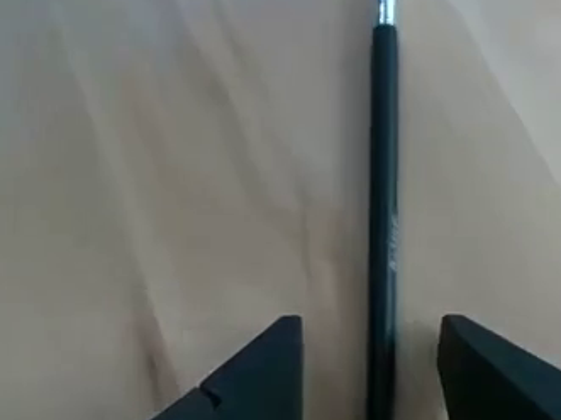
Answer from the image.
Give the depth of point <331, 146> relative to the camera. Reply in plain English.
From where the picture was taken, point <331, 146> is about 12 centimeters away.
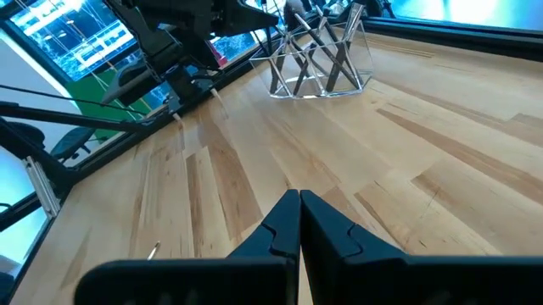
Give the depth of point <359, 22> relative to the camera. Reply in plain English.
From where the picture was taken, point <359, 22> is about 36 centimeters away.
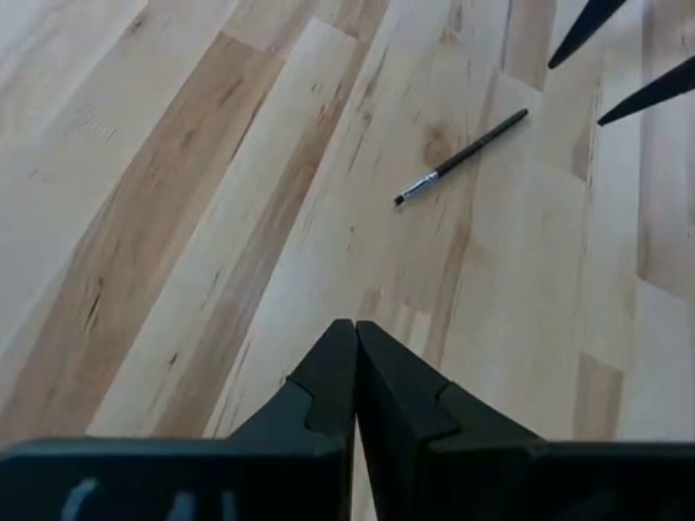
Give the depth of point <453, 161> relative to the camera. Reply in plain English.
From where the picture was taken, point <453, 161> is about 30 centimeters away.
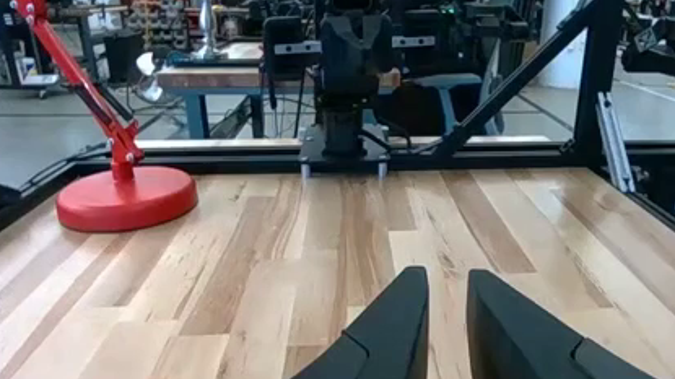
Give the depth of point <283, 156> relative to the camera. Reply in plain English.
From where the picture was taken, point <283, 156> is about 77 centimeters away.
